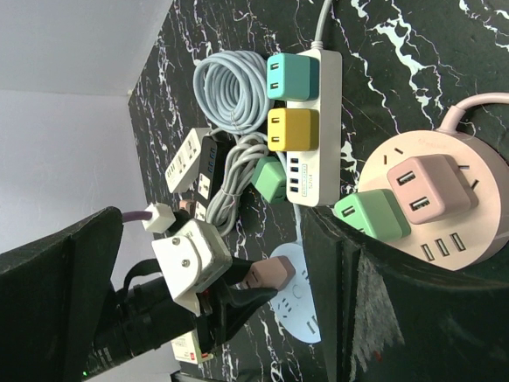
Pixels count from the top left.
1. Relative to the gripper, which way, right or left in the camera view, is the plug at [273, 270]'s sideways misalignment?
right
2. Which side of the photo, bottom or top, should a crop start from so that the white power strip at [327, 120] disappears before the hub at [299, 313]?
top
